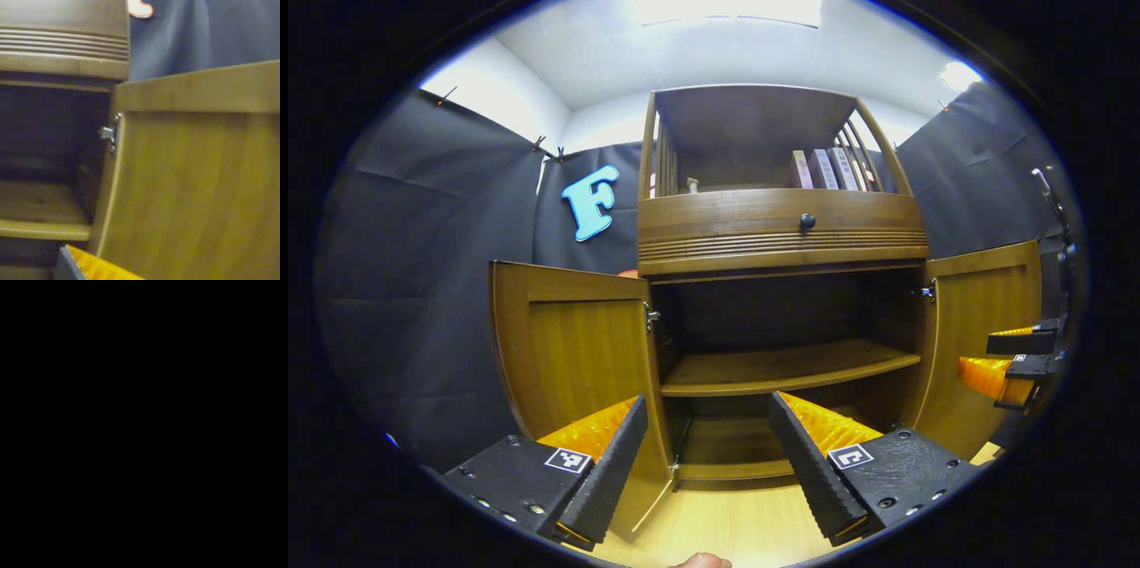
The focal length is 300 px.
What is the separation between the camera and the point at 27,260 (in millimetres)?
705

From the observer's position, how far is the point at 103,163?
0.408 metres

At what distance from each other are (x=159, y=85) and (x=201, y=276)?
195mm

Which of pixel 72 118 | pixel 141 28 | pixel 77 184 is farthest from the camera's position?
pixel 141 28

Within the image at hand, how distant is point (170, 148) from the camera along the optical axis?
278 mm

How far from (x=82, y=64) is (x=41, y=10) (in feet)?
0.318

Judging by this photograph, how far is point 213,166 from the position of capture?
0.226 meters

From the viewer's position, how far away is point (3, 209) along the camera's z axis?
40.6 cm

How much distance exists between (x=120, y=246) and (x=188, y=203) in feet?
0.444

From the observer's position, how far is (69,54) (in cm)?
34.3

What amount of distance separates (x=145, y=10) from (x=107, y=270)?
1.125 metres

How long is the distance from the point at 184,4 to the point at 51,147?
3.010 ft

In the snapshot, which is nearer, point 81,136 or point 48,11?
point 48,11

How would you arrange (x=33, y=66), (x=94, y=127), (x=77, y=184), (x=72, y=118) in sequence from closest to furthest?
(x=33, y=66) → (x=94, y=127) → (x=77, y=184) → (x=72, y=118)

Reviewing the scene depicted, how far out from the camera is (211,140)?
0.758 ft

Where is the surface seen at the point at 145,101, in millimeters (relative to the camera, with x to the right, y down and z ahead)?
(7, -45, 317)

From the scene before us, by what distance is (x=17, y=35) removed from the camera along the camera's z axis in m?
0.319

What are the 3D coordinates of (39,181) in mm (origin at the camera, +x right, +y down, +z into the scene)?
(-213, 103, 607)

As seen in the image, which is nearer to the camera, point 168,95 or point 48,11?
point 168,95

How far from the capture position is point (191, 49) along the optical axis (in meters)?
1.128

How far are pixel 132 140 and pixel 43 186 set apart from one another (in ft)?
1.028

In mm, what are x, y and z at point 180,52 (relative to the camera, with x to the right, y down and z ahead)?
(183, -362, 1108)

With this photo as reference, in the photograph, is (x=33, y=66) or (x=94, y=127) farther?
(x=94, y=127)
